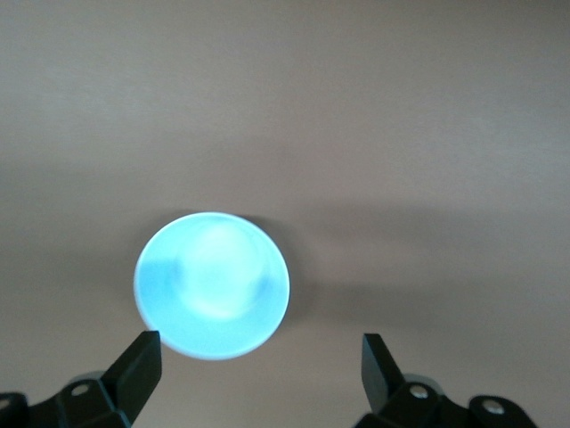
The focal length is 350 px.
Any idea how far the blue bowl @ (212, 283) is from the point at (414, 362)?
A: 20.6 cm
B: 29.5 cm
A
Tell me how far into the scene the point at (203, 275) sits, measured from the camera.
A: 30.7 cm
B: 63.3 cm
C: 44.1 cm
D: 21.3 cm
A
For this image, is the blue bowl @ (212, 283) less than 50 cm away from the camera?
A: No
B: Yes
B
In this picture, how far from the camera is the point at (399, 176)?
A: 42.2 cm
B: 84.1 cm
C: 59.6 cm
D: 29.9 cm
D
